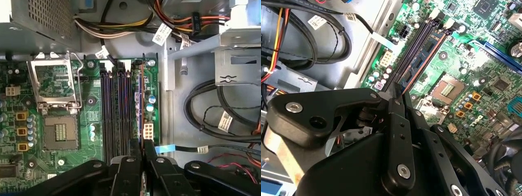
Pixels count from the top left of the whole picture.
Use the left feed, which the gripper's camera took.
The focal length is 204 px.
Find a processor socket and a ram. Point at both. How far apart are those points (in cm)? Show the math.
Processor socket: at (57, 129), depth ~ 24.3 cm
Ram: at (139, 103), depth ~ 23.1 cm
Difference in the image plane ~ 10.3 cm
Depth difference = 24.3 - 23.1 = 1.2 cm
Straight-line distance = sqrt(difference in the image plane**2 + depth difference**2) = sqrt(10.3**2 + 1.2**2) = 10.4 cm
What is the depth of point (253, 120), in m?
0.26
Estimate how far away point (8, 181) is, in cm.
24.7
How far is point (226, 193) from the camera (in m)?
0.09
